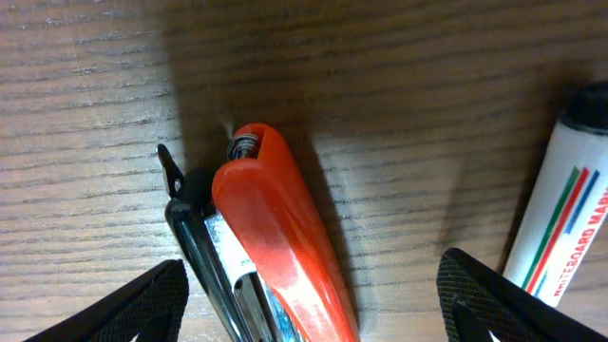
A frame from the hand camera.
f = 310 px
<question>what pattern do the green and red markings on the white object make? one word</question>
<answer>stripes</answer>
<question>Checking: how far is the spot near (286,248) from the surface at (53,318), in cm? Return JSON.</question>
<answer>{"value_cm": 11.5}</answer>
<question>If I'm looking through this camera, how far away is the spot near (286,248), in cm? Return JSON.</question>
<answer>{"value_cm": 7.1}</answer>
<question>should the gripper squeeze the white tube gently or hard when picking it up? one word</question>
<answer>gently</answer>
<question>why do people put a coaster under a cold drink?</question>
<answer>to keep moisture from leaving a ring on the table.</answer>
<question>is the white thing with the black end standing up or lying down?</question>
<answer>it's lying down on its side.</answer>
